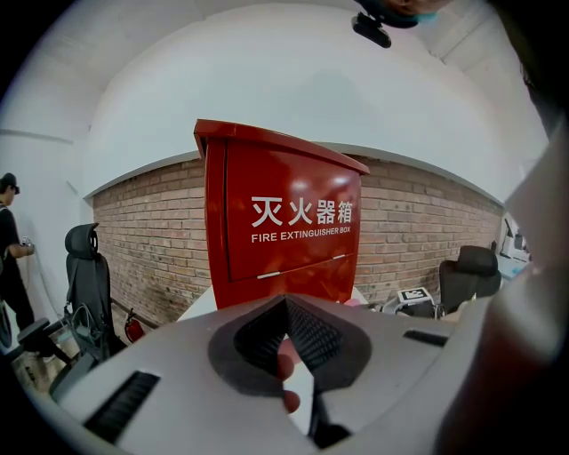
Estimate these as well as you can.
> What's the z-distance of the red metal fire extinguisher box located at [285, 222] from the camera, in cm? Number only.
20.6
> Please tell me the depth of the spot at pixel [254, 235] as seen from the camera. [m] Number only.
0.187
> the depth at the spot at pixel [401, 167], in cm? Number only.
57.4
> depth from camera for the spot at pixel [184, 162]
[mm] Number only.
630
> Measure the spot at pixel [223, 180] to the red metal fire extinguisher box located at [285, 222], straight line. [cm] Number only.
10.7
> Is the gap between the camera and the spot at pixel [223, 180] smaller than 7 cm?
no
